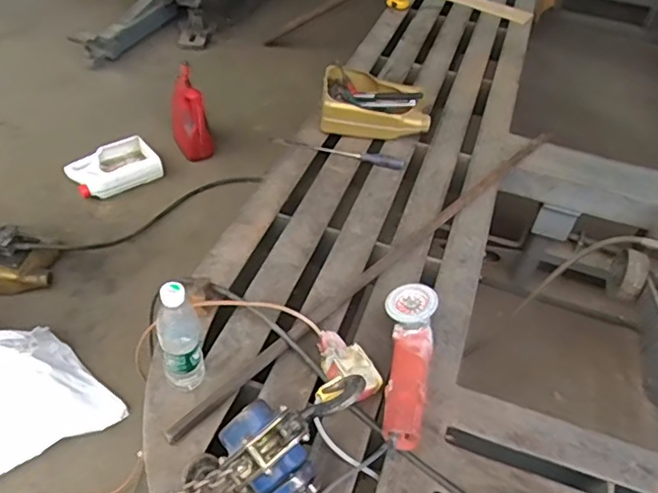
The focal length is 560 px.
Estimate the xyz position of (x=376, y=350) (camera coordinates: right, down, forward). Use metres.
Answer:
(0.086, 0.187, 1.012)

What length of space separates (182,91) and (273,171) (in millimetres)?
925

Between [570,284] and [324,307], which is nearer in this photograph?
[324,307]

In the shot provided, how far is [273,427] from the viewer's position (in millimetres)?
766

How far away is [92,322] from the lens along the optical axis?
156.8cm

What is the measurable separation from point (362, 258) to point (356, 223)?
10.2cm

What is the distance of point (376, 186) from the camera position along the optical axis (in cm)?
135.0

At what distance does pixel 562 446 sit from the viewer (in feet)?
2.996

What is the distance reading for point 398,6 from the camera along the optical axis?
83.44 inches

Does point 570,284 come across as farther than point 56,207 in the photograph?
No

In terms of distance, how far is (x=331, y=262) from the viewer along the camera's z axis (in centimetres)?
116.7

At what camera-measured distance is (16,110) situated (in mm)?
2396

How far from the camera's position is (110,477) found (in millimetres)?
1335

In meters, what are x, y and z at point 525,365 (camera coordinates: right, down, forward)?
(0.607, 0.367, 1.735)

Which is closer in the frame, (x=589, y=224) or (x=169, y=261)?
(x=589, y=224)

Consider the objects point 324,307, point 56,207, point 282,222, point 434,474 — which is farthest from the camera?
point 56,207

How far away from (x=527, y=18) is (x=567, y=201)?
996mm

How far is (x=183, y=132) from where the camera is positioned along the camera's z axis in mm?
2144

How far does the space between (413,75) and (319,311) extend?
96.1 cm

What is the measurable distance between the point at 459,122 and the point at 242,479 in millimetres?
1113

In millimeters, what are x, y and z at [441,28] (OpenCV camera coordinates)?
(408, -792, 2037)

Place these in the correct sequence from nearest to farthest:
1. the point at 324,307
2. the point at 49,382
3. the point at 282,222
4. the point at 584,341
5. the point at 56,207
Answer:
the point at 324,307, the point at 282,222, the point at 49,382, the point at 584,341, the point at 56,207

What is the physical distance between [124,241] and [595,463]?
4.868 feet
